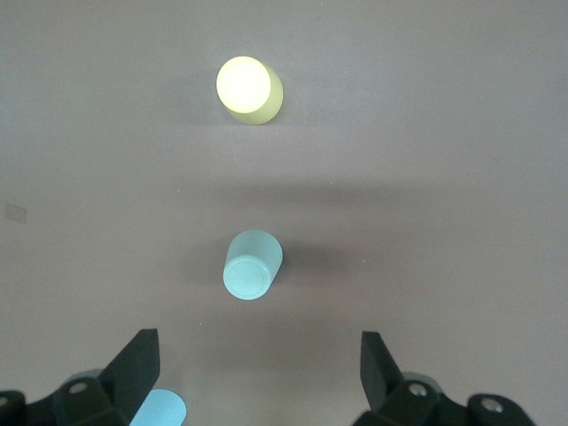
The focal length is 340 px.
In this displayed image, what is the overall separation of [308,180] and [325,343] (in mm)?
245

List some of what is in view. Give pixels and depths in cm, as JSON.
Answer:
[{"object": "yellow cup", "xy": [249, 90], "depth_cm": 35.4}]

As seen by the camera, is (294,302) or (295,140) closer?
(295,140)

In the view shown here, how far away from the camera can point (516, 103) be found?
1.396 feet

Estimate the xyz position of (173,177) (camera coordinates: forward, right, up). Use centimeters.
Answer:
(46.2, -15.2, 4.9)

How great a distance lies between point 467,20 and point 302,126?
0.23m

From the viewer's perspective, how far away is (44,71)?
0.44 m

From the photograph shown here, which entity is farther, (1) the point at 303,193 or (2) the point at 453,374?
(2) the point at 453,374

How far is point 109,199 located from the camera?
471mm

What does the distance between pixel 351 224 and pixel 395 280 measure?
0.342ft

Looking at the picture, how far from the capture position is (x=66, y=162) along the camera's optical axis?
462mm

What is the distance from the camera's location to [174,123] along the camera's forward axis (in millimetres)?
446

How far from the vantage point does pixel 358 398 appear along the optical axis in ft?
1.73

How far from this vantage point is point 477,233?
0.46 meters

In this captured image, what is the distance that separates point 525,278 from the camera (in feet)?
1.56

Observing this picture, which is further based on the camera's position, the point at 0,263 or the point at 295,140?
the point at 0,263

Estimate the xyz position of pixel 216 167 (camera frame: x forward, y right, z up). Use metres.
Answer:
(0.457, -0.093, 0.063)

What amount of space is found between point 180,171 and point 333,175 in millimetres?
204
